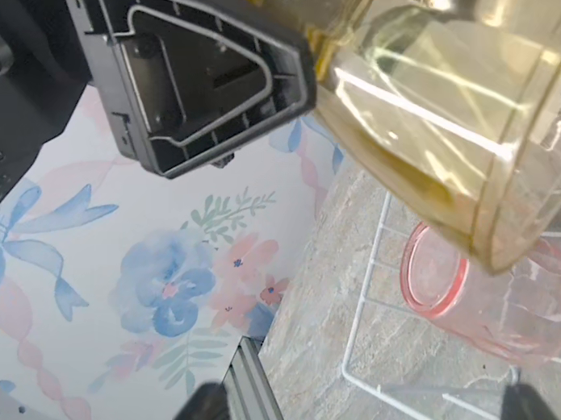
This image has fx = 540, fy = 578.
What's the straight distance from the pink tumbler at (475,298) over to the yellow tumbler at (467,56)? 25.5 cm
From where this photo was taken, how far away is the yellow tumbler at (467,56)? 9.6 cm
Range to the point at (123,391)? 85.8 cm
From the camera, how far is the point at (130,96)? 16.8 cm
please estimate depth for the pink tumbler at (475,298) 32.5 cm
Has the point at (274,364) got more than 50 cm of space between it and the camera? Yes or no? yes
